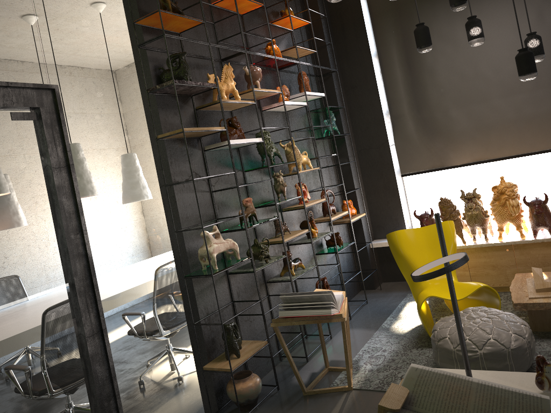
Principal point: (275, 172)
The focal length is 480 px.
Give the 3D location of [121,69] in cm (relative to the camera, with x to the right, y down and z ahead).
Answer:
(-107, -72, 333)

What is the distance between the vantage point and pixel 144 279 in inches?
125

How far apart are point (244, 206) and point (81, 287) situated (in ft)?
5.13

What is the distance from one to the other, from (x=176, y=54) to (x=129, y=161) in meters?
0.88

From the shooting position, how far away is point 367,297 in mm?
5625

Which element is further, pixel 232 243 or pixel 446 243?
pixel 446 243

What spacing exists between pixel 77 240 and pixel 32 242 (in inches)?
10.1

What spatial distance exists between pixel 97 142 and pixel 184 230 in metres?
0.83

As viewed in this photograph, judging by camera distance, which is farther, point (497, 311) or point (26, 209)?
point (497, 311)

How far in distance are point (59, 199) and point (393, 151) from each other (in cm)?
427

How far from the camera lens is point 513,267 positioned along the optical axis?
477 cm

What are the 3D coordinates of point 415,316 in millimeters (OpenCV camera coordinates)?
(1368, 1416, 4663)

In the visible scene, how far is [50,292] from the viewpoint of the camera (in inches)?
104

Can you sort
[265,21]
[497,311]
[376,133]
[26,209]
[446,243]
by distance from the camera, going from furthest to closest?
[376,133] → [265,21] → [446,243] → [497,311] → [26,209]

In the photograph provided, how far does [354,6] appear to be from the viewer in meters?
5.96

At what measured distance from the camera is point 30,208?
263 cm

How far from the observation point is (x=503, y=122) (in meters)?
5.23

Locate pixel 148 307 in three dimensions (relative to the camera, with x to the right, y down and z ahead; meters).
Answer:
(-0.85, 0.90, 3.17)

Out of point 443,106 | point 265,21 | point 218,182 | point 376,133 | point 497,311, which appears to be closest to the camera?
point 497,311

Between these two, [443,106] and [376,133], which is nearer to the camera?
[443,106]

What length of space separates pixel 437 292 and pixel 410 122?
236 cm

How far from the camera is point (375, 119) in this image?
596 cm

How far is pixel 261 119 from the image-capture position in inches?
183
